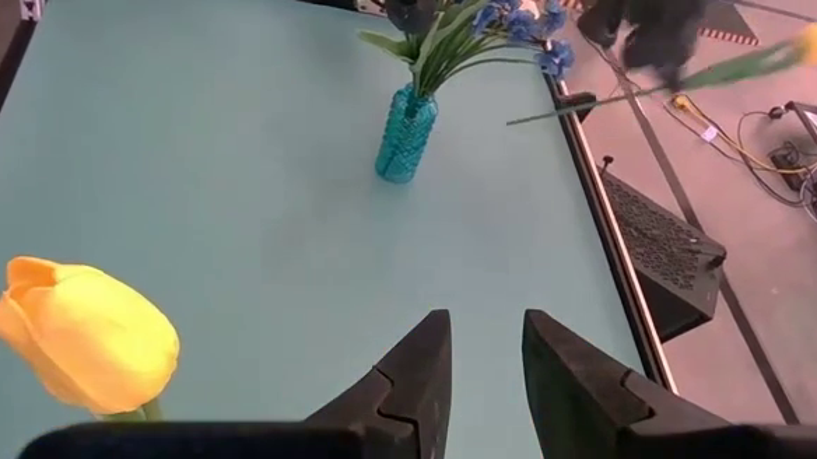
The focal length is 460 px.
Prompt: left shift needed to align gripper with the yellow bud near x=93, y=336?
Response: yes

